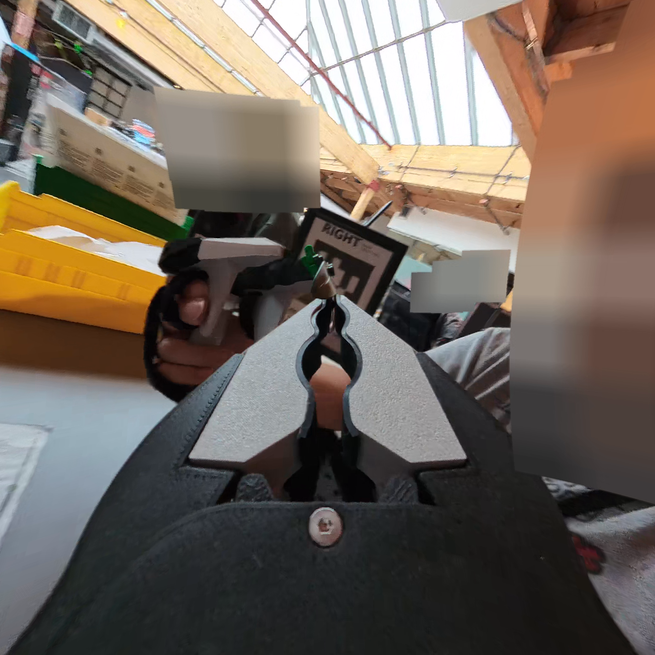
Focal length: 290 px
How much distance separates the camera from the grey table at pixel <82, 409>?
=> 28 cm
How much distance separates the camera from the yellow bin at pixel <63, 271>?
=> 35 cm
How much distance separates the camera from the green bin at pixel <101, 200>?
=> 61 cm
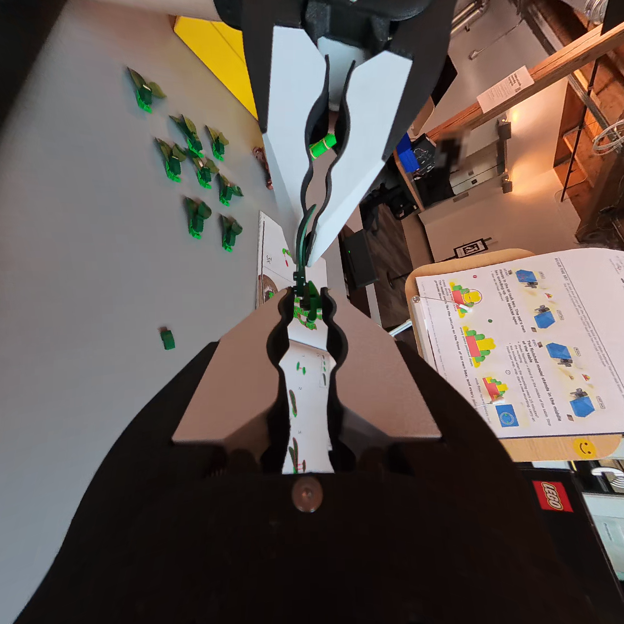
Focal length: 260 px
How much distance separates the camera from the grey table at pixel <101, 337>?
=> 20 cm
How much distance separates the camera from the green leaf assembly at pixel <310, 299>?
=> 13 cm
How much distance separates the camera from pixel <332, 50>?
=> 13 cm
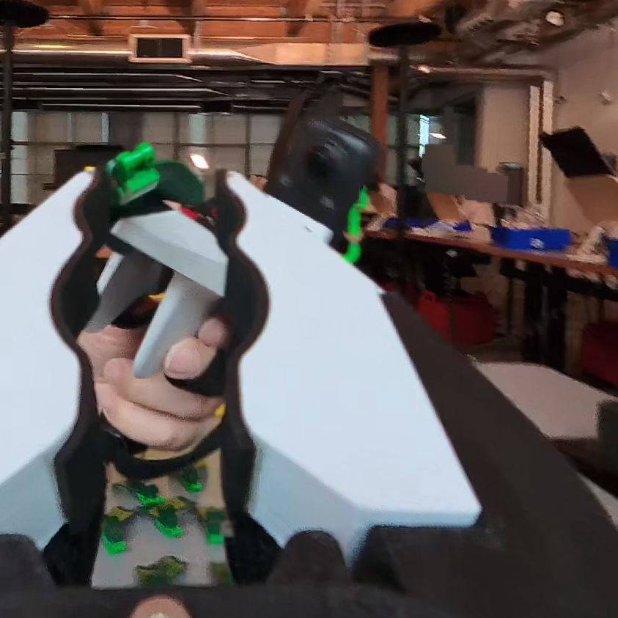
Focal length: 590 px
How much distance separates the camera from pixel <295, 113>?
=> 30 cm
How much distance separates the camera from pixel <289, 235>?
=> 11 cm
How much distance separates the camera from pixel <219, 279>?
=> 20 cm
